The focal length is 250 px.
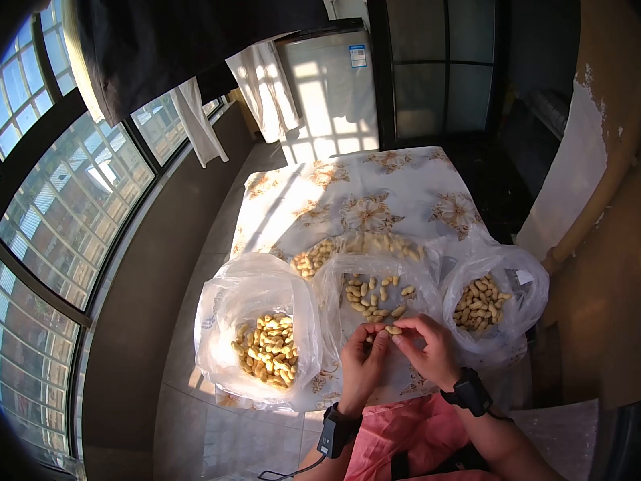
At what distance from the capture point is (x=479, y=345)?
0.948 feet

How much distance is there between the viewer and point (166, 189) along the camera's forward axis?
1.108m

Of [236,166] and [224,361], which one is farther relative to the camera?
[236,166]

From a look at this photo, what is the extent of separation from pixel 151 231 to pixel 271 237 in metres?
0.821

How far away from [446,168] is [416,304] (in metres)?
0.407

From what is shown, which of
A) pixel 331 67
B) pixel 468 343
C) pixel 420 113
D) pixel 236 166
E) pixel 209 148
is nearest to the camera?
pixel 468 343

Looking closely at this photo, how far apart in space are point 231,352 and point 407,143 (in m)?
1.319

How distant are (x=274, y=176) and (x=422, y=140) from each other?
0.980 m

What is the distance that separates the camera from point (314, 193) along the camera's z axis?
0.633 m

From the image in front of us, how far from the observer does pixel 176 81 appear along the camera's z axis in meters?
0.251

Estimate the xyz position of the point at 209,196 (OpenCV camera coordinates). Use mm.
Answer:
(-726, -280, 1459)

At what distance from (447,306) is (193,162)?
147.2 cm

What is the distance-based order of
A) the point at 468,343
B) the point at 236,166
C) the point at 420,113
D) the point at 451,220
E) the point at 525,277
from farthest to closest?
1. the point at 236,166
2. the point at 420,113
3. the point at 451,220
4. the point at 525,277
5. the point at 468,343

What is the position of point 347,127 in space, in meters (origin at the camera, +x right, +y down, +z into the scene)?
(0.131, -0.564, 1.132)

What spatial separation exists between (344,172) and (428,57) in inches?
33.77

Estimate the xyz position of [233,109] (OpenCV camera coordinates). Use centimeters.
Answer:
(-72.7, -105.7, 171.3)

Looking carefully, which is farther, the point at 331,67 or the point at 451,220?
the point at 331,67

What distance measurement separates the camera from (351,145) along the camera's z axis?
1204 mm

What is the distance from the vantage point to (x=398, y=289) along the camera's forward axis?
43.0cm

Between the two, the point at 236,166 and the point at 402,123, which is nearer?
the point at 402,123

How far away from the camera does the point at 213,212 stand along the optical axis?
1.494 meters

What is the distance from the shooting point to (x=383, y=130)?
118.6cm

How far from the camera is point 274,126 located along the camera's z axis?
40.48 inches
